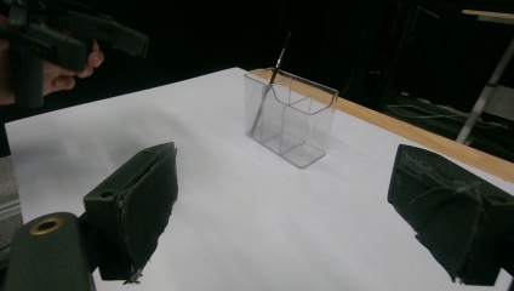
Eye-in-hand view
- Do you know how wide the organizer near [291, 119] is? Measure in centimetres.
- Somewhere near 13.8 cm.
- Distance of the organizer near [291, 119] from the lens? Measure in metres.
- It's about 0.344 m away.
